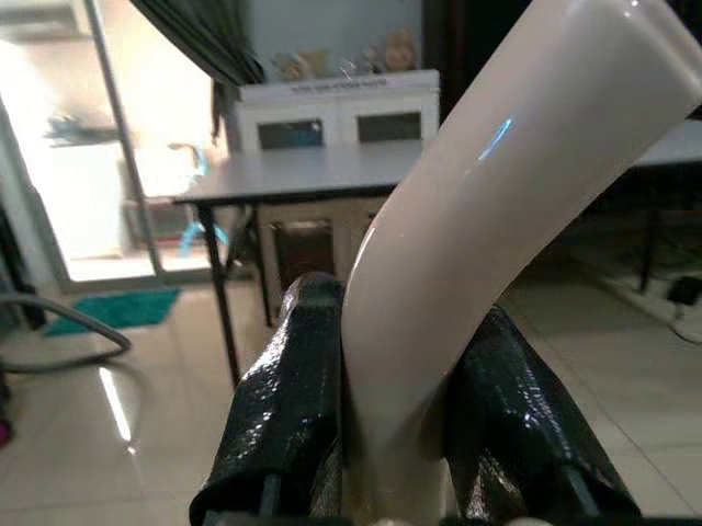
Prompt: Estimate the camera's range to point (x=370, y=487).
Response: approx. 3 in

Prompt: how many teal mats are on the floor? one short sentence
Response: There is one teal mat on the floor.

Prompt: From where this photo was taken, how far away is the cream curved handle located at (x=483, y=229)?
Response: approx. 2 in

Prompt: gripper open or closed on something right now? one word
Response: Closed

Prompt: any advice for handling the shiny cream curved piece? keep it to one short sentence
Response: Keep a firm, steady grip since its smooth bent shape could slip or twist.

